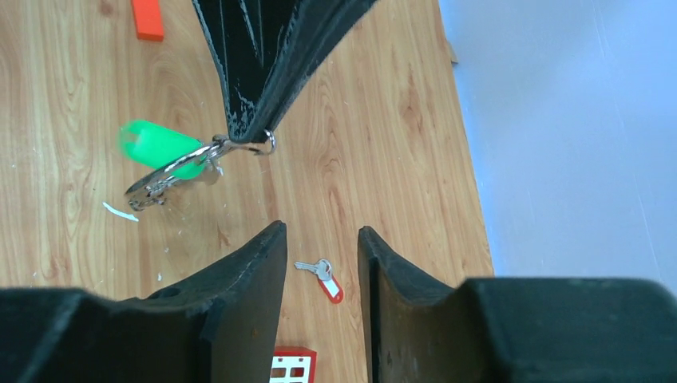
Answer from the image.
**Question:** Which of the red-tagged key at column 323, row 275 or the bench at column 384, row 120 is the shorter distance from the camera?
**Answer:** red-tagged key

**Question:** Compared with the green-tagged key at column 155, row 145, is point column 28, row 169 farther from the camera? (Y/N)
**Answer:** Y.

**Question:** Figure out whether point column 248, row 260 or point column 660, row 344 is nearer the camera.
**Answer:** point column 660, row 344

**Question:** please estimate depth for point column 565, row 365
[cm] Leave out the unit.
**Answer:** 2.9

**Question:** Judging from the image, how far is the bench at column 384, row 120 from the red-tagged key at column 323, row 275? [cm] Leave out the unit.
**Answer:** 26.8

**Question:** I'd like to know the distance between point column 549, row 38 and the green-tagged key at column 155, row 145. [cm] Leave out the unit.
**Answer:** 63.7

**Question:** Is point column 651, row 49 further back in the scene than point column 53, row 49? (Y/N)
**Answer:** Y.

